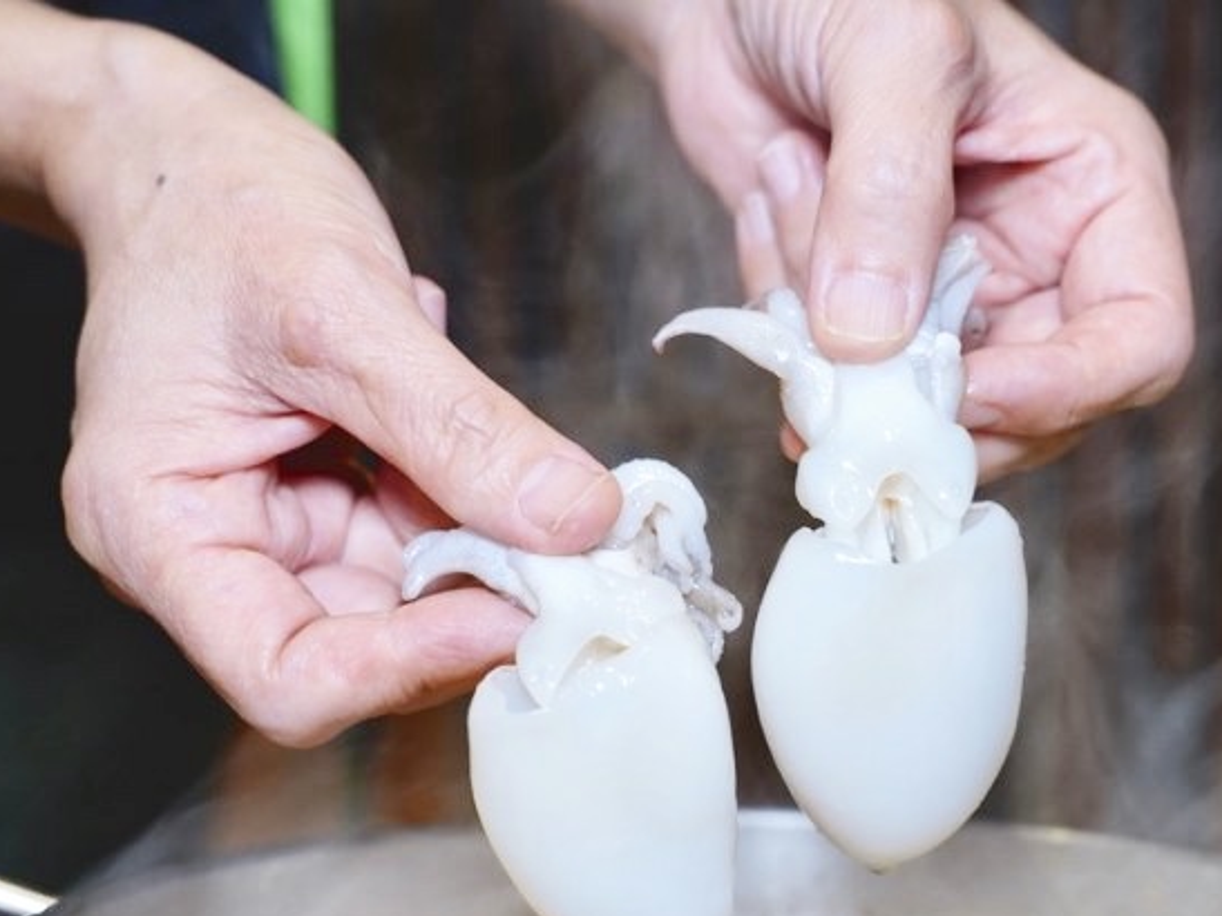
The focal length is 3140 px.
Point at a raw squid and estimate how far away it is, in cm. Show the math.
Position in the image: (883, 581)
Endpoints: (905, 859), (950, 242)
Size in pixels = √((950 − 905)² + (859 − 242)²) = 619 px
Real size ≈ 12.0 cm
Distance = focal length × real size / size in pixels = 3140 × 12.0 / 619 = 60.9 cm
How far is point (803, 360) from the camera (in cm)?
63.3
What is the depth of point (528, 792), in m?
0.588
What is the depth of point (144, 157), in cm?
67.9
